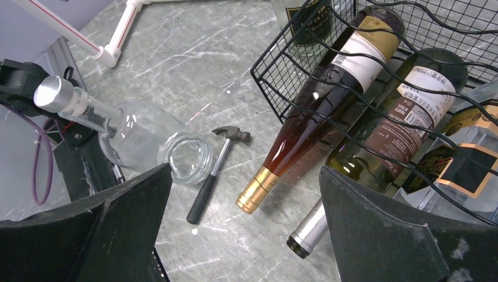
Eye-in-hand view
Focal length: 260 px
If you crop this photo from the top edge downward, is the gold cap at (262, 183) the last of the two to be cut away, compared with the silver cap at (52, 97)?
Yes.

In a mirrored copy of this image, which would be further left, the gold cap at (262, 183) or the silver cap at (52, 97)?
The gold cap.

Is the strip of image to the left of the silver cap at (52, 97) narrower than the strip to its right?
Yes.

